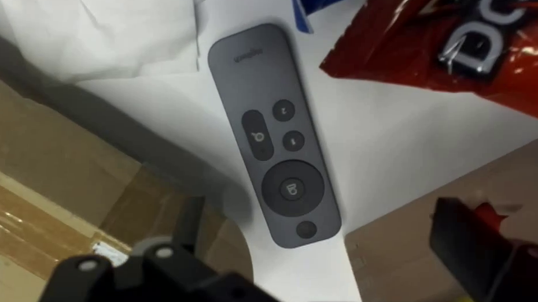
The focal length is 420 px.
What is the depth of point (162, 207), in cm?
21.8
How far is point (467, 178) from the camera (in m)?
0.256
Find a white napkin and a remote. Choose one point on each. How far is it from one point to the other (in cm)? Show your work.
White napkin: pixel (102, 12), depth ≈ 23.2 cm
Remote: pixel (272, 87), depth ≈ 24.2 cm
Difference across the image ≈ 10.1 cm
Depth difference = 24.2 − 23.2 = 1.0 cm
Total distance = √(difference across the image² + depth difference²) = √(10.1² + 1.0²) = 10.1 cm
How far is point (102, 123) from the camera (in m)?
0.264
